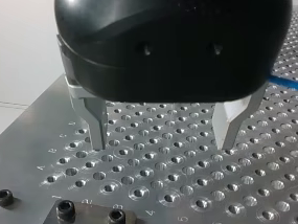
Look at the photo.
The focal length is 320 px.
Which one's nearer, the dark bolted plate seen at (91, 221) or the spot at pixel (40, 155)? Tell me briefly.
The dark bolted plate seen at (91, 221).
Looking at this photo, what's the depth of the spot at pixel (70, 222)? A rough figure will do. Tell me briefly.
About 17 cm from the camera.
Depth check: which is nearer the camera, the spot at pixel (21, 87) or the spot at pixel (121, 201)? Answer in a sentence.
The spot at pixel (121, 201) is closer to the camera.
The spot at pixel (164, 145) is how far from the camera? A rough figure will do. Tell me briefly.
Approximately 25 cm.
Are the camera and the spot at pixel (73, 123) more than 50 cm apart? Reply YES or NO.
NO
